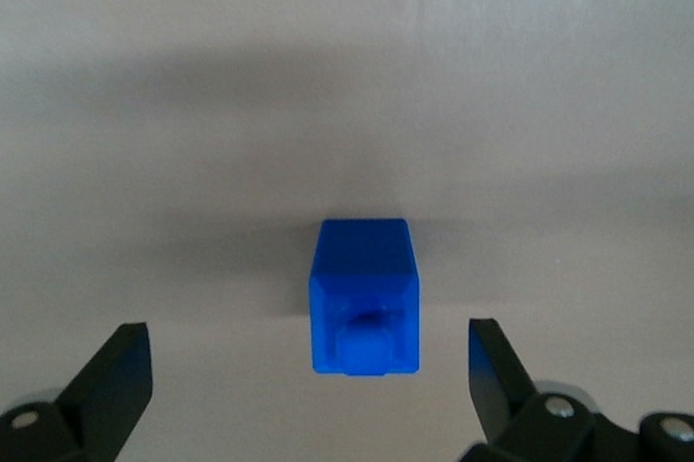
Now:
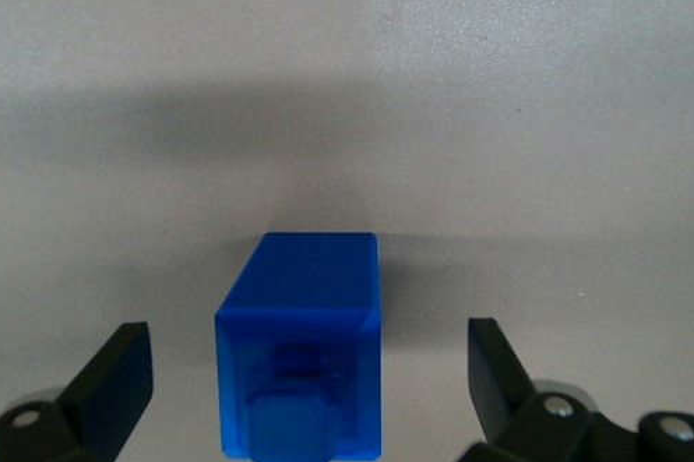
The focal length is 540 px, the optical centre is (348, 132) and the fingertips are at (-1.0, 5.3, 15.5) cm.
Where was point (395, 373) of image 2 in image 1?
[424, 319]
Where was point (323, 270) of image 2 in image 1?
[375, 246]
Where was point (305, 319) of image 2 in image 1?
[370, 281]
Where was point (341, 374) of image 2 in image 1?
[395, 317]
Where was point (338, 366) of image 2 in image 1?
[393, 311]
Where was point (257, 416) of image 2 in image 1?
[344, 343]
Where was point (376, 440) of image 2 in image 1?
[416, 359]
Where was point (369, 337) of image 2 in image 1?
[412, 292]
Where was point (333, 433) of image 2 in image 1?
[390, 354]
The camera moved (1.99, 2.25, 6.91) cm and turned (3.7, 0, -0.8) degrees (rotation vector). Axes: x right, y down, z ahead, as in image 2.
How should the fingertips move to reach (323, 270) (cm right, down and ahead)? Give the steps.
In image 1: (375, 246)
Lens distortion: small
With the camera's turn undone = (375, 246) rotated by (-3.7, 0, 0.8) degrees = (374, 283)
Shift in x = 374 - 323 = 51 px
Pixels from centre = 374 - 348 = 26 px
Depth = (focal length * move right - pixels from centre * move ahead) / shift = (540 * 1.99 - 26 * 6.91) / 51 = (1074.6 - 179.66) / 51 = 894.94 / 51 = 17.5 cm
Right of the camera = (x - centre x) * depth / focal length = (323 - 348) * 17.5 / 540 = -0.8 cm
Down from the camera = (y - centre y) * depth / focal length = (270 - 132) * 17.5 / 540 = 4.5 cm
From the fingertips = (right, down, depth) - fingertips = (-0.8, 4.5, 17.5) - (-1.0, 5.3, 15.5) = (0.2, -0.8, 2.0) cm
Would the fingertips close on that exact spot? no
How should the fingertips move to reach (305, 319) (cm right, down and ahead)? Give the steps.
In image 1: (370, 281)
Lens distortion: small
With the camera's turn undone = (370, 281) rotated by (-3.7, 0, 0.8) degrees = (368, 320)
Shift in x = 368 - 305 = 63 px
Pixels from centre = 368 - 348 = 20 px
Depth = (focal length * move right - pixels from centre * move ahead) / shift = (540 * 1.99 - 20 * 6.91) / 63 = (1074.6 - 138.2) / 63 = 936.4 / 63 = 14.9 cm
Right of the camera = (x - centre x) * depth / focal length = (305 - 348) * 14.9 / 540 = -1.2 cm
Down from the camera = (y - centre y) * depth / focal length = (319 - 132) * 14.9 / 540 = 5.2 cm
From the fingertips = (right, down, depth) - fingertips = (-1.2, 5.2, 14.9) - (-1.0, 5.3, 15.5) = (-0.2, -0.1, -0.6) cm
Would the fingertips close on that exact spot? yes
